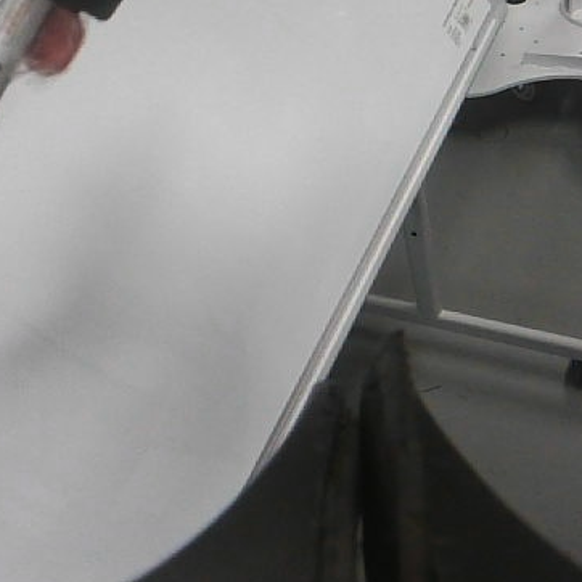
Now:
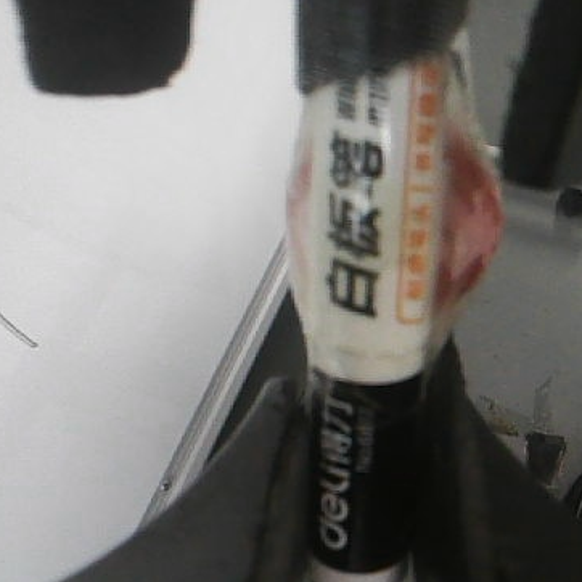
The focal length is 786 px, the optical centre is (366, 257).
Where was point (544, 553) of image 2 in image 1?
on the gripper
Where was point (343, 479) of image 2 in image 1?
moved
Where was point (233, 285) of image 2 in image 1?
[258, 426]
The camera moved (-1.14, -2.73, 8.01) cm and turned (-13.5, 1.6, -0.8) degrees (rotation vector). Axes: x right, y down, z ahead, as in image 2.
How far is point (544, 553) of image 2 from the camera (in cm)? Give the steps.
In image 1: it moves with the camera, so can't triangulate
Depth ≈ 7.2 cm
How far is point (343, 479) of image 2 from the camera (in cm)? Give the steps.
In image 1: it moved, so can't triangulate
Depth ≈ 9.9 cm
